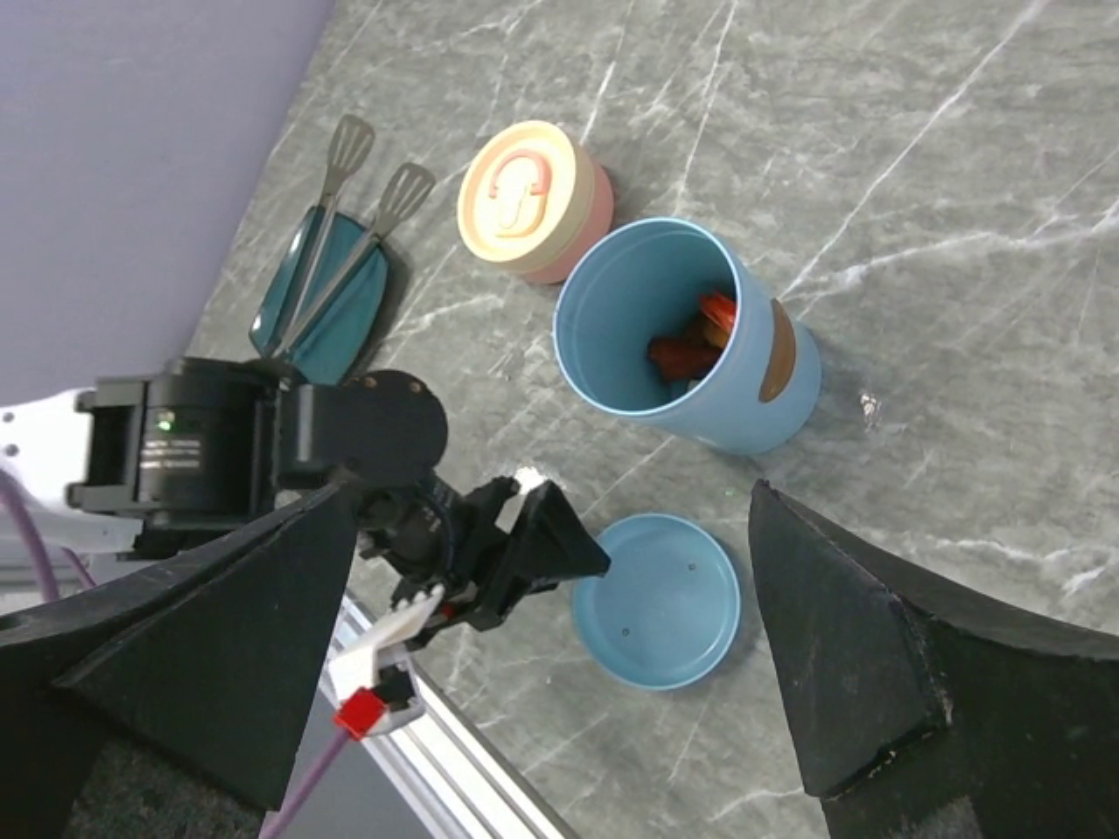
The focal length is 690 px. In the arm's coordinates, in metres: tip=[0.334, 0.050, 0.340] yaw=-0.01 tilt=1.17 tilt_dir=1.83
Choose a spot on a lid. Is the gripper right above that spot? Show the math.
Lid: at (527, 184)
Where the gripper would land: (857, 543)
Error right in the image ≈ -0.203 m
Error up in the image ≈ 0.273 m
Image right, in the arm's axes = (cos(yaw), sin(yaw)) = (cos(-0.01), sin(-0.01)) = (1.000, -0.010)
Image up, in the arm's axes = (-sin(yaw), cos(yaw)) = (0.010, 1.000)
Move = error right · image right + error up · image up = -0.203 · (1.000, -0.010) + 0.273 · (0.010, 1.000) = (-0.200, 0.275) m
Target = tip + move = (0.334, 0.050) + (-0.200, 0.275) = (0.134, 0.325) m
Distance to move = √((-0.200)² + 0.275²) = 0.340 m
Lined up (within 0.02 m)? 0.340 ≥ 0.02, so no
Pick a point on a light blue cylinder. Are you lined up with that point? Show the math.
Light blue cylinder: at (632, 292)
Where the gripper would land: (857, 543)
Error right in the image ≈ -0.098 m
Error up in the image ≈ 0.149 m
Image right, in the arm's axes = (cos(yaw), sin(yaw)) = (cos(-0.01), sin(-0.01)) = (1.000, -0.010)
Image up, in the arm's axes = (-sin(yaw), cos(yaw)) = (0.010, 1.000)
Move = error right · image right + error up · image up = -0.098 · (1.000, -0.010) + 0.149 · (0.010, 1.000) = (-0.097, 0.150) m
Target = tip + move = (0.334, 0.050) + (-0.097, 0.150) = (0.237, 0.200) m
Distance to move = √((-0.097)² + 0.150²) = 0.179 m
Lined up (within 0.02 m)? 0.179 ≥ 0.02, so no
